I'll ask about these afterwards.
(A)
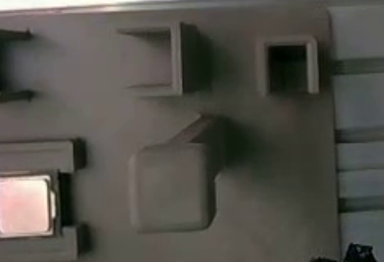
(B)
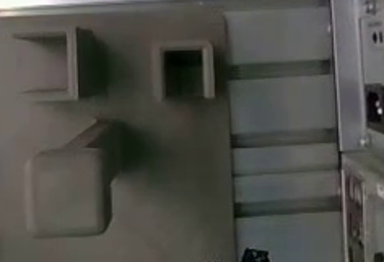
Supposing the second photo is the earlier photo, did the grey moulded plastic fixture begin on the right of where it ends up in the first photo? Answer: No.
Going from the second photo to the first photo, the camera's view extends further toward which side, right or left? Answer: Left.
